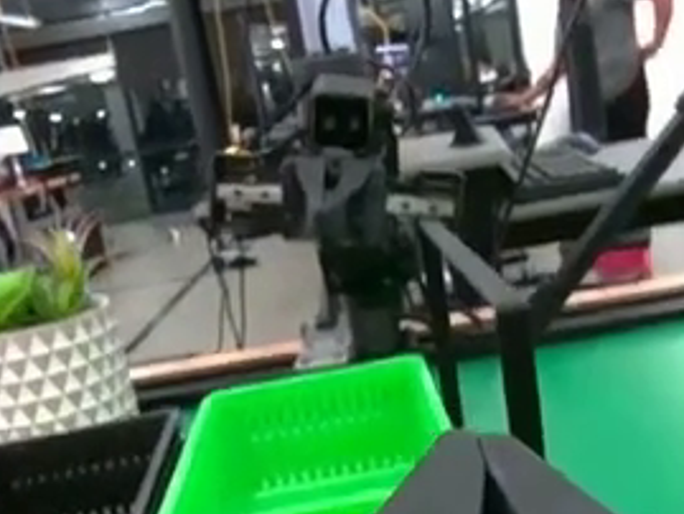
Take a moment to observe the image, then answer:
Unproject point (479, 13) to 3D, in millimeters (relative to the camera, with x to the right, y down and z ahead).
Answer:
(599, -1039, 3619)

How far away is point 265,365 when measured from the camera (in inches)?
33.09

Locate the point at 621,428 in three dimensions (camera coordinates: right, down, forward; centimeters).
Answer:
(19.5, 12.0, 55.4)

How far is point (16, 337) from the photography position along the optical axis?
2.124 feet

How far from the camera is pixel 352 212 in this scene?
1.914 ft

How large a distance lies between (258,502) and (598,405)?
29.6 centimetres

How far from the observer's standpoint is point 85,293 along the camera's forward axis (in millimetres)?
713

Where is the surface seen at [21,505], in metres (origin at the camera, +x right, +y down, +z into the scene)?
(-0.170, 0.132, 0.440)

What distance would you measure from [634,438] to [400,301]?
0.920 feet

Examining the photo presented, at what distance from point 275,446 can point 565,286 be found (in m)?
0.462

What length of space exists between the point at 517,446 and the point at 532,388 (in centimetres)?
17.9

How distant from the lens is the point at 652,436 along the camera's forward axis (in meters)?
0.531

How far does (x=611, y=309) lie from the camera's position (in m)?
0.808

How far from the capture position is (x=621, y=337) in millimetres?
741

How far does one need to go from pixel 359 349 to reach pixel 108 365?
8.80 inches

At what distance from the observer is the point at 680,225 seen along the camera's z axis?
100.1 centimetres

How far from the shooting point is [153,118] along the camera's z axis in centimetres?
446.3
